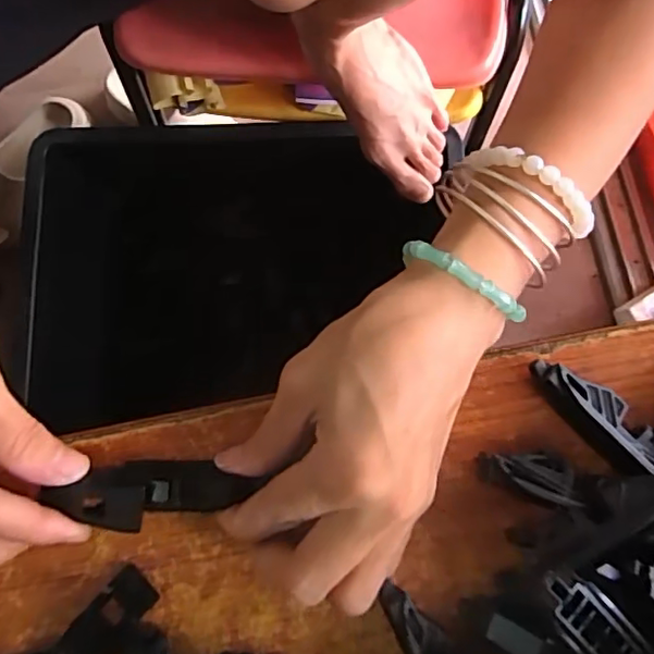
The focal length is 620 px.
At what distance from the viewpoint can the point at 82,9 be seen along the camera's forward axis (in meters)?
0.441

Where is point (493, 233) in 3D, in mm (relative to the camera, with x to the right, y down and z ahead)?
(64, -36, 236)

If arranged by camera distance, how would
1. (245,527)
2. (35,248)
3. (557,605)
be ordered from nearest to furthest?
(557,605)
(245,527)
(35,248)

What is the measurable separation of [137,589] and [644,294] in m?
0.750

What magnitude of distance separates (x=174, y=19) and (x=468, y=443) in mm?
411

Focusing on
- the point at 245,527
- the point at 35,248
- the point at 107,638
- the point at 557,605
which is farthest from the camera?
the point at 35,248

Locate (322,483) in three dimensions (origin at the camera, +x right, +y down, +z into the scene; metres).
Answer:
(-0.002, 0.049, 0.211)

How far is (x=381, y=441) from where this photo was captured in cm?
21.1

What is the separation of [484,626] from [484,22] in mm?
436

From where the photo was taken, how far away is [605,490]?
0.253m

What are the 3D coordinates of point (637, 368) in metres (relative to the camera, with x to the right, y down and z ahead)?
(0.135, 0.017, 0.278)

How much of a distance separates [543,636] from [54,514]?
0.191 meters

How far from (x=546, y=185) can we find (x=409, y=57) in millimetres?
288

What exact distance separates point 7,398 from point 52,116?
71.7cm

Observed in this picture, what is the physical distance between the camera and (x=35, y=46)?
429 mm

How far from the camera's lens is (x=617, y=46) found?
24.0 cm

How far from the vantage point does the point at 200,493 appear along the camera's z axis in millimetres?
254

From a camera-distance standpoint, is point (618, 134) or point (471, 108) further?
point (471, 108)

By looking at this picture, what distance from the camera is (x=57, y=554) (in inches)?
10.61

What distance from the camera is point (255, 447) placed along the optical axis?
252 mm

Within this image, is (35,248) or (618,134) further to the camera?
(35,248)

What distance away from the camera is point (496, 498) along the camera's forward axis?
271 millimetres

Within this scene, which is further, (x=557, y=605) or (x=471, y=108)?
(x=471, y=108)
